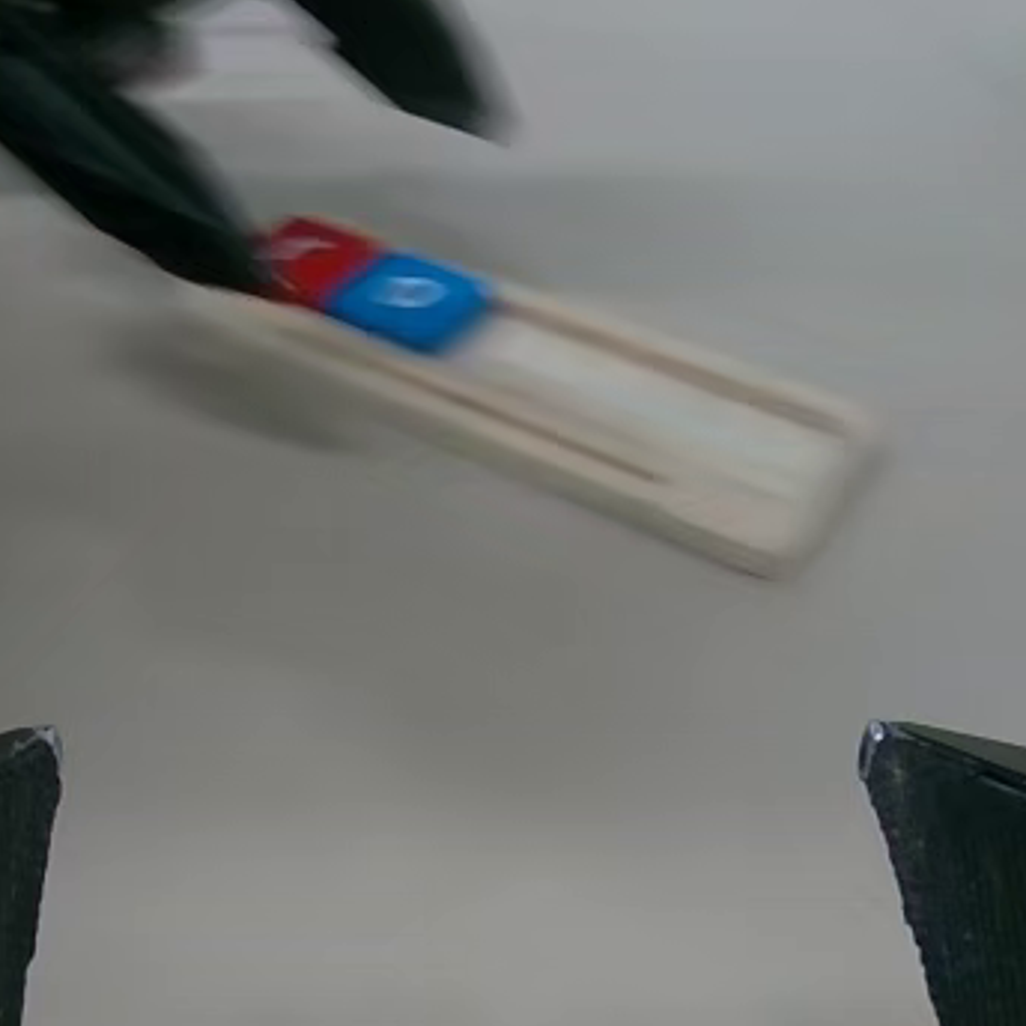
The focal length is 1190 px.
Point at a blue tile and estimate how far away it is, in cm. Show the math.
Position in the image: (410, 299)
Endpoints: (354, 277), (474, 325)
Size in pixels = sqrt((474 - 354)^2 + (325 - 277)^2) = 129 px
True size: about 3.3 cm
Distance = focal length * true size / size in pixels = 1190 * 3.3 / 129 = 30.4 cm
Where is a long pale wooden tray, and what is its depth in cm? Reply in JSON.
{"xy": [756, 508], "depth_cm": 24.8}
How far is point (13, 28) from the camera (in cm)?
22.7
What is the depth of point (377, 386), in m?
0.281
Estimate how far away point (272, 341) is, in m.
0.297
